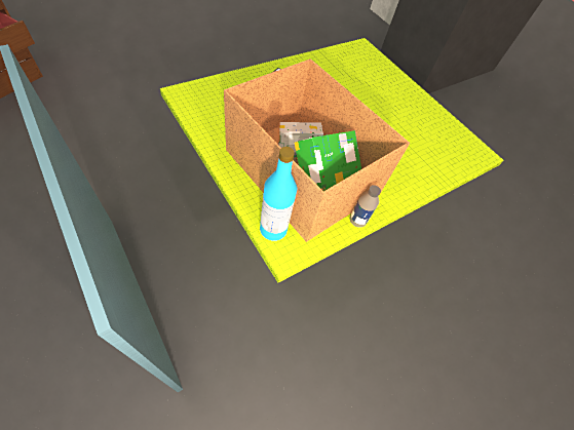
Q: From where this photo was taken, how far away is the bottle at <278, 198>?
A. 16 centimeters B. 27 centimeters C. 76 centimeters D. 45 centimeters
A: C. 76 centimeters
Q: Distance from camera to the spot at pixel <345, 207>: does it exceed 72 centimeters?
A. No B. Yes
A: B. Yes
Q: farther from camera: the spot at pixel <240, 349> or the box at <329, 158>?
A. the spot at pixel <240, 349> B. the box at <329, 158>
A: A. the spot at pixel <240, 349>
